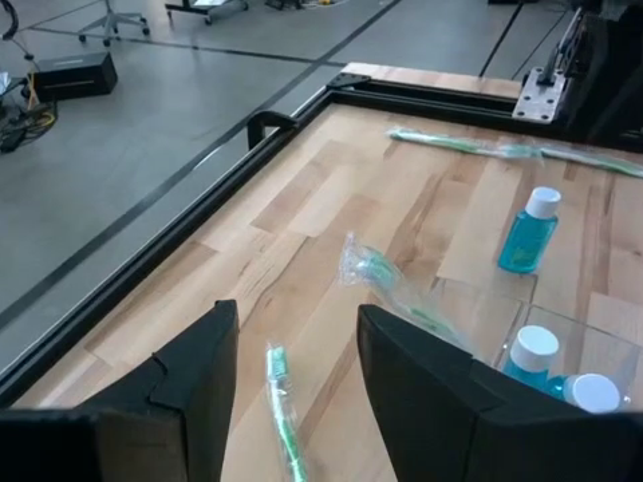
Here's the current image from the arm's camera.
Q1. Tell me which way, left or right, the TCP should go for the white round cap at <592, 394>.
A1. right

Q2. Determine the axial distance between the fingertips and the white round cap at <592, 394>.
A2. 10.7 centimetres

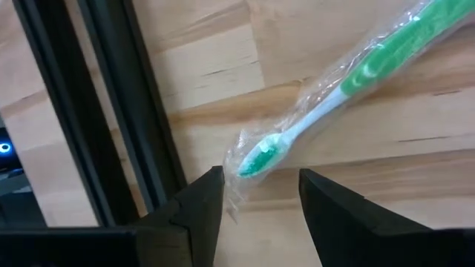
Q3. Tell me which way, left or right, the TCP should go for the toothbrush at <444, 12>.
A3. right

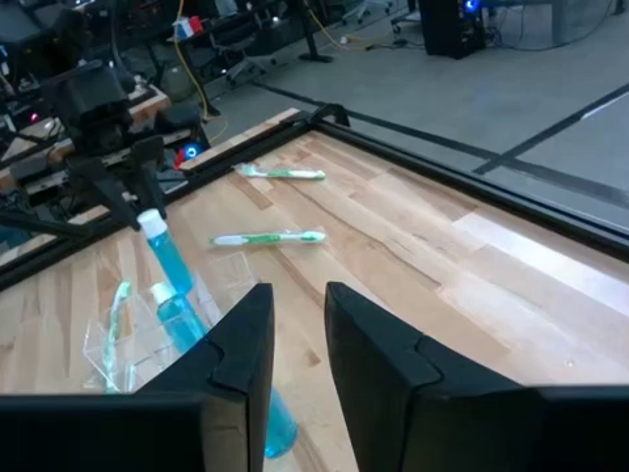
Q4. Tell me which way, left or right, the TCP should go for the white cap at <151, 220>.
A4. left

